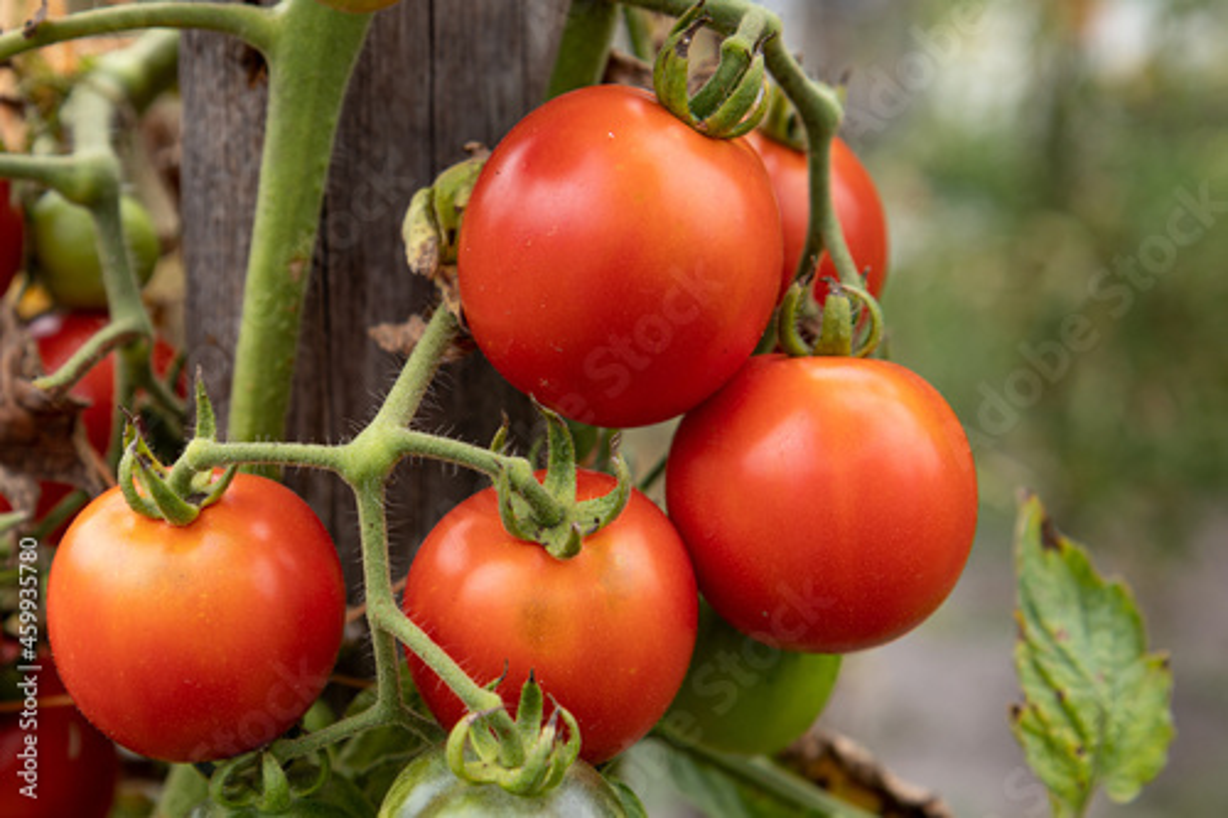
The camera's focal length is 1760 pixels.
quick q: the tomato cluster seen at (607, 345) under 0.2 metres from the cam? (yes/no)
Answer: No.
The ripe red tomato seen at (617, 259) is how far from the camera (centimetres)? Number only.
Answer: 27.4
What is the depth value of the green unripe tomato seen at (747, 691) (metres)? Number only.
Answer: 0.337
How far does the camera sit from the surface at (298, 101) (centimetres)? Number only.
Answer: 31.6
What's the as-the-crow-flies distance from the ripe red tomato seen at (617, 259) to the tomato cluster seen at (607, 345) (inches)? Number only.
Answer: 0.6
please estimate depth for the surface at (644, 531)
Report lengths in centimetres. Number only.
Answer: 28.3
